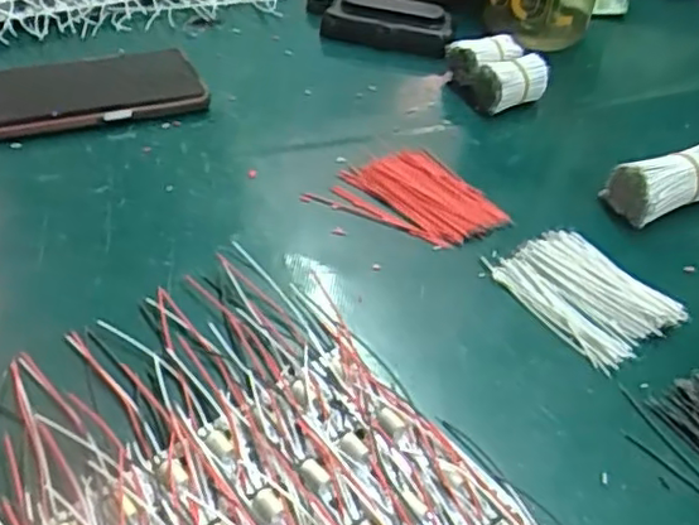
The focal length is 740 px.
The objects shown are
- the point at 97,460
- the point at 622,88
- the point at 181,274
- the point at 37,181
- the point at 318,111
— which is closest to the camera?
the point at 97,460

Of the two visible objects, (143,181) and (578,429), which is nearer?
(578,429)

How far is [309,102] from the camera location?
1.730 ft

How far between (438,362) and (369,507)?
0.087 meters

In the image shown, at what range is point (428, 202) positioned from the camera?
0.447 m

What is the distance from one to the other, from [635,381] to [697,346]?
0.046 meters

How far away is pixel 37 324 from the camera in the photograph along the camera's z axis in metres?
0.355

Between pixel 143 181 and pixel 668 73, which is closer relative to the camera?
pixel 143 181

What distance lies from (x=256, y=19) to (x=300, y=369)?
0.369 m

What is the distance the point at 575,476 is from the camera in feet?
1.064

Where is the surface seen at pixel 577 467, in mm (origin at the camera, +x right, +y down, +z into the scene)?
(100, 90, 327)

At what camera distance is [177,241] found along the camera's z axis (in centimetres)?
40.9

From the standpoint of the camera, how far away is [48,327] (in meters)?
0.354

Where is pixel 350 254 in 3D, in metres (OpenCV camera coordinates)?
(0.000, -0.005, 0.415)

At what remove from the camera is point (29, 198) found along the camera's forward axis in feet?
1.400

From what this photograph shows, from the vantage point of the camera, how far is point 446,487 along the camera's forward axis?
310mm

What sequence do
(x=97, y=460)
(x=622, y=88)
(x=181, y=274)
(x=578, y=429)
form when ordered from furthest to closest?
(x=622, y=88) → (x=181, y=274) → (x=578, y=429) → (x=97, y=460)

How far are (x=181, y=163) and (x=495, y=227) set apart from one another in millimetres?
197

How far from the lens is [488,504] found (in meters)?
0.308

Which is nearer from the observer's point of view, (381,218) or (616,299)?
(616,299)

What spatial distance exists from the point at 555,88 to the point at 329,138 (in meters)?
0.181

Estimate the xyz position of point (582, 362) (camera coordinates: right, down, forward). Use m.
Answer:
(0.117, 0.050, 0.372)
